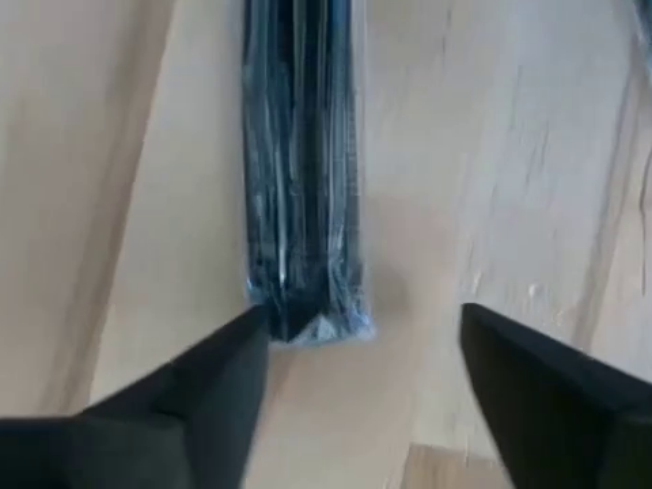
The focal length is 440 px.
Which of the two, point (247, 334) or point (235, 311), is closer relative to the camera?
point (247, 334)

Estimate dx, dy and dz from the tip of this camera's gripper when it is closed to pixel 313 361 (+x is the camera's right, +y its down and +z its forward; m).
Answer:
(-0.015, 0.011, 0.001)

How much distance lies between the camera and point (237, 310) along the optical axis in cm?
10.8

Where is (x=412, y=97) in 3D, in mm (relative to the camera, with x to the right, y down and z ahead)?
(22, -38, 112)

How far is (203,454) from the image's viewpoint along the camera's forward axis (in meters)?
0.063

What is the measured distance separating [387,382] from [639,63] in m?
0.105

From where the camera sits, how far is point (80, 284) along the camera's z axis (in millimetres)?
109

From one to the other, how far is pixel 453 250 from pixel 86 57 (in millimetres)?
104

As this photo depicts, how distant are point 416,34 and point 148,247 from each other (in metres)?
0.086

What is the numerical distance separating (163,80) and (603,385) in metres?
0.111

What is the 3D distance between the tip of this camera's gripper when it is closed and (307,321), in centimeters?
1.6

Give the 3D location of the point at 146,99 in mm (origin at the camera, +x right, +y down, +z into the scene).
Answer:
(-45, -36, 109)

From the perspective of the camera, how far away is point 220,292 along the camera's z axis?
0.352 ft

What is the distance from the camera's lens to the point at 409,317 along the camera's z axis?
111mm

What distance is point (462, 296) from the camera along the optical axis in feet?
0.366

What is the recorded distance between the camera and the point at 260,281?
0.347 feet

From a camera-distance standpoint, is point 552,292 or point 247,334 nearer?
point 247,334

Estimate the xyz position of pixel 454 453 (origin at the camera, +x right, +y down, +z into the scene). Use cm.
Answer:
(3.3, 5.3, 11.1)

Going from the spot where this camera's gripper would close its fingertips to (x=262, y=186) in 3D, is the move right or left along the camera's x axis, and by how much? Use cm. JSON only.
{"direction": "left", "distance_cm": 2.6}

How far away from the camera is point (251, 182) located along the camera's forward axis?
106 mm

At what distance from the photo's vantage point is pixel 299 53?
0.104 meters

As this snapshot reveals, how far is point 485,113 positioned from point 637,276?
5.8cm

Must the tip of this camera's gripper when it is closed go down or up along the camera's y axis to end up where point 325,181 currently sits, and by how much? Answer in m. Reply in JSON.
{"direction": "up", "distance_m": 0.034}

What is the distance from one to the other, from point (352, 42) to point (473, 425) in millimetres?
101
